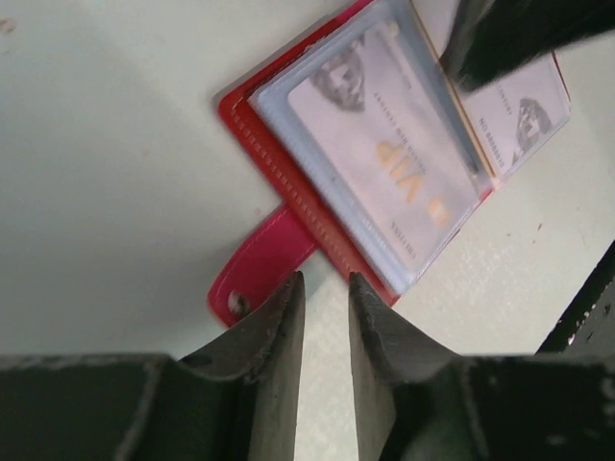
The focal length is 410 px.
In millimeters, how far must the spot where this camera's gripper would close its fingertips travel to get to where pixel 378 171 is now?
46

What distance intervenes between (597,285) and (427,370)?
23.6 centimetres

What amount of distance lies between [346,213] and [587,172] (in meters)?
0.171

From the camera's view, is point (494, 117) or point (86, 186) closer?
point (86, 186)

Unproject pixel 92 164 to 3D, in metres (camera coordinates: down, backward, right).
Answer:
(-0.020, -0.126, -0.064)

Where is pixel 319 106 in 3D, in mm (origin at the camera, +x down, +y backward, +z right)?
(-44, -145, 4)

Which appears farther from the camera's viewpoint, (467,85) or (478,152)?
(478,152)

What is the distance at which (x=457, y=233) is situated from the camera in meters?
0.190

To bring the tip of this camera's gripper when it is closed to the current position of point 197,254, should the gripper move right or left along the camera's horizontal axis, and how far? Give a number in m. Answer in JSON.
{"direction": "left", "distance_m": 0.043}

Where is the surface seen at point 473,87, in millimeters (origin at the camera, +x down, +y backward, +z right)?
(-45, -127, 52)

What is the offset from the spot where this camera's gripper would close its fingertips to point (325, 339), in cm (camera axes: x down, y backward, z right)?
(2.5, -1.5, 0.1)

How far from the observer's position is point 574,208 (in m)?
0.227

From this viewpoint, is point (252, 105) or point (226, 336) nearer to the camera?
point (226, 336)

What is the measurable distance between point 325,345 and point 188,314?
55 millimetres

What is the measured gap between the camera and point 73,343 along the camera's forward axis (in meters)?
0.127

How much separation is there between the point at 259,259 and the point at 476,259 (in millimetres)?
111

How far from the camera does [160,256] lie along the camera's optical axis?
0.446 ft

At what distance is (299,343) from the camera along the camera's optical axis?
0.128m

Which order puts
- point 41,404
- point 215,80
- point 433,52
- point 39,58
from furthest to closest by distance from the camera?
point 433,52
point 215,80
point 39,58
point 41,404

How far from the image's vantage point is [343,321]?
0.167 m

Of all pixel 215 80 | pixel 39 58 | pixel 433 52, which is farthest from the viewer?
pixel 433 52

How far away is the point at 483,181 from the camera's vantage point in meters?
0.179

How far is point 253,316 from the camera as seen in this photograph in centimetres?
10.2

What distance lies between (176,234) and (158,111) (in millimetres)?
39

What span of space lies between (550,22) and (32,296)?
16.2 centimetres

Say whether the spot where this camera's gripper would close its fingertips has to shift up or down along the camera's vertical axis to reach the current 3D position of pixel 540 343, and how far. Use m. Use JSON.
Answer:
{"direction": "down", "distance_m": 0.045}

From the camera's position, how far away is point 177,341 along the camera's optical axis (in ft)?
0.459
